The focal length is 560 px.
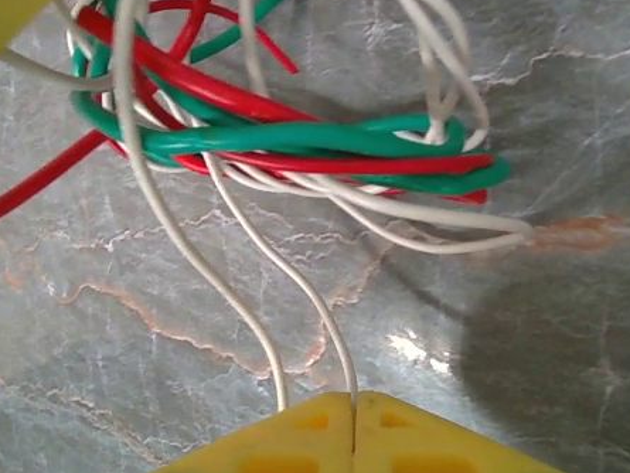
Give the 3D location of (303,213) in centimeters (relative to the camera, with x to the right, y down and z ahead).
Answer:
(-0.2, -0.5, 12.7)

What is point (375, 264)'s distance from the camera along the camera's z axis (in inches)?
4.60

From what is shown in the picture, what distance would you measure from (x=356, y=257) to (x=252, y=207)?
31mm

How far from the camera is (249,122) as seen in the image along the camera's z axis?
84 mm

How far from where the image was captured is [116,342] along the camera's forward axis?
0.583 ft

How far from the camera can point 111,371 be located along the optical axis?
0.181 metres

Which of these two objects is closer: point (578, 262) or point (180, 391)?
point (578, 262)

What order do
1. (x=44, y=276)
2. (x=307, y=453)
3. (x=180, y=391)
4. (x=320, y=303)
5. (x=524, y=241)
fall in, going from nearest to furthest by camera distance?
(x=307, y=453)
(x=524, y=241)
(x=320, y=303)
(x=180, y=391)
(x=44, y=276)

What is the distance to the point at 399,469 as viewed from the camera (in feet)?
0.234

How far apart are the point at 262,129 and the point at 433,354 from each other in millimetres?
59

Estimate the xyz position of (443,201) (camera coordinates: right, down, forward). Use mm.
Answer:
(25, -7, 107)

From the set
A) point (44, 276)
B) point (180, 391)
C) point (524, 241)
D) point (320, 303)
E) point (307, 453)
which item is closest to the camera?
point (307, 453)

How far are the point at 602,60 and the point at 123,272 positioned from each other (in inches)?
5.53

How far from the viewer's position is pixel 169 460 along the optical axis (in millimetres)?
167

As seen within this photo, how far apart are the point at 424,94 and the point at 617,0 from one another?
37mm

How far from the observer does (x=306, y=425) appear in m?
0.080

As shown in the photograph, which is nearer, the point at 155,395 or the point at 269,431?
the point at 269,431

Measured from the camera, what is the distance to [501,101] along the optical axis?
9.7 centimetres

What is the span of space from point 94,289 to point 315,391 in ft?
0.291

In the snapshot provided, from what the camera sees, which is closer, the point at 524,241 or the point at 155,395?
the point at 524,241

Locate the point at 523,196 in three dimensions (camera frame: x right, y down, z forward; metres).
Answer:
(0.037, -0.007, 0.097)

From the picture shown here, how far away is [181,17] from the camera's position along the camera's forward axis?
145 mm
